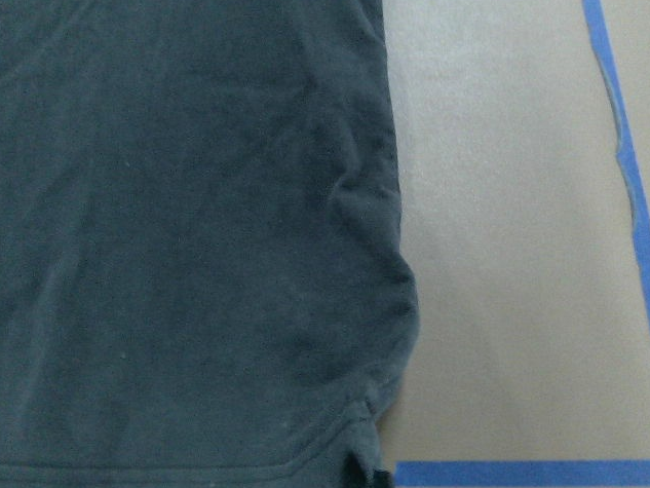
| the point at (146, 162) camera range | 25.1 centimeters |
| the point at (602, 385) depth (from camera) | 20.3 centimeters |
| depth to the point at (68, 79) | 27.2 centimeters |
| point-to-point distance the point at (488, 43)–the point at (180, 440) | 25.2 centimeters |
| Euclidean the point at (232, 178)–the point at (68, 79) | 12.0 centimeters |
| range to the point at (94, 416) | 21.4 centimeters |
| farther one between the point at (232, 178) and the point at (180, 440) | the point at (232, 178) |
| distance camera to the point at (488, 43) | 25.8 centimeters |
